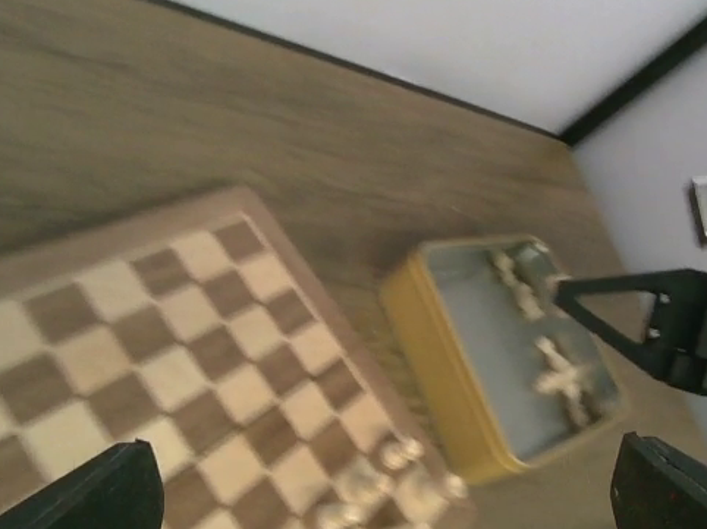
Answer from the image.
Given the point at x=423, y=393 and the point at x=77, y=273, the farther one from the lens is the point at x=423, y=393.
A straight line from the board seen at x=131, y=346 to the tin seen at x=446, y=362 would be twenty-two centimetres long.
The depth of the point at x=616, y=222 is eighty-three centimetres.
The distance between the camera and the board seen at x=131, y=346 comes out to thirty-two centimetres.
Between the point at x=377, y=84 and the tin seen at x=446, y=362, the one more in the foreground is the tin seen at x=446, y=362.
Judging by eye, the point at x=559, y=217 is seventy-two centimetres from the camera.
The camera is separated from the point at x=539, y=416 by fifty-one centimetres.
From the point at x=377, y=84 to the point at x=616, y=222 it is forty-three centimetres.
